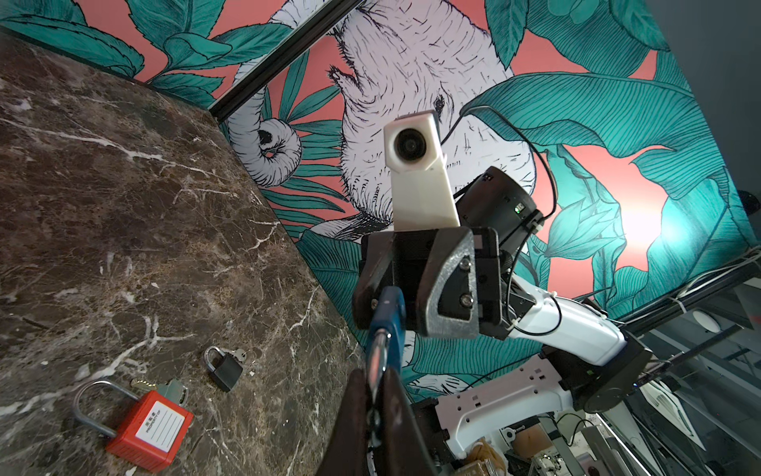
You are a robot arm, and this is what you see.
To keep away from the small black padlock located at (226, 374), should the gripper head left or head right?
right

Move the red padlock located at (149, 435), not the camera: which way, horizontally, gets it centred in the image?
right

